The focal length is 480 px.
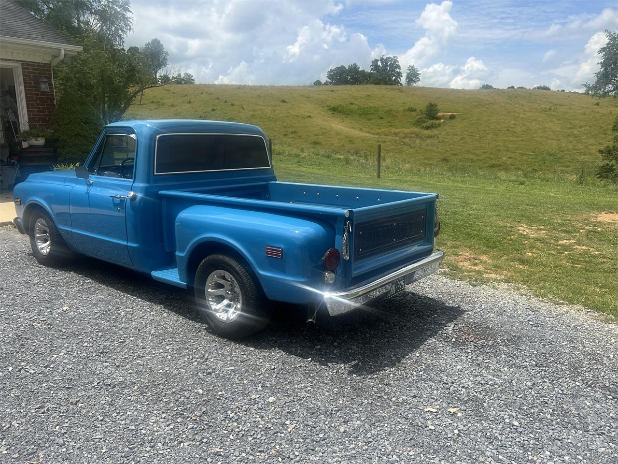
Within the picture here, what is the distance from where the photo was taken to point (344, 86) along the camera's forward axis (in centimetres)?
7456

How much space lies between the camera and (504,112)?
52344mm

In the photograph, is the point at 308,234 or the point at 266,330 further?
the point at 266,330

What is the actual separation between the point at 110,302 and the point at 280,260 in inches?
95.8

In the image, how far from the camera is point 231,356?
12.8 feet

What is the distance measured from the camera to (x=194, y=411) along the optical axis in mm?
3145

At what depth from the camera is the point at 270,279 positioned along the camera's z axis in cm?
371

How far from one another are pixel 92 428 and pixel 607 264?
261 inches

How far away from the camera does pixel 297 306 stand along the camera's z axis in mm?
5012

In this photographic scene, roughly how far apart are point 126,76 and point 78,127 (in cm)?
448

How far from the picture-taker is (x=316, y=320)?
473cm

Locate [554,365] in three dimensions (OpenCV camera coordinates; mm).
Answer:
(1977, 1073, 3842)

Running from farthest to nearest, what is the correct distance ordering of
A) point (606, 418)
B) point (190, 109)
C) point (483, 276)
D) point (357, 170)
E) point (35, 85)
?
point (190, 109) > point (357, 170) > point (35, 85) > point (483, 276) > point (606, 418)

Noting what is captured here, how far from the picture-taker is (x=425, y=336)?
4371 millimetres

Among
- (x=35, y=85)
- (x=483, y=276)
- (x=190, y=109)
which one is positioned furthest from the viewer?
(x=190, y=109)

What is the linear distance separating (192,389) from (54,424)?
877 mm

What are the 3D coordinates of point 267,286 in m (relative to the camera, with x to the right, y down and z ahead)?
(-0.33, 0.43, 3.77)

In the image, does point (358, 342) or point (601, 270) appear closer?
point (358, 342)

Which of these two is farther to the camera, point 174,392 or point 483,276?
point 483,276

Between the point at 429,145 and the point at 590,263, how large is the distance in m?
34.9

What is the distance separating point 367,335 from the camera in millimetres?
4359

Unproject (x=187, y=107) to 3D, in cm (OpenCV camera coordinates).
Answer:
(-1180, -1213, 4644)

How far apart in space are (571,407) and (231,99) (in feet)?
175
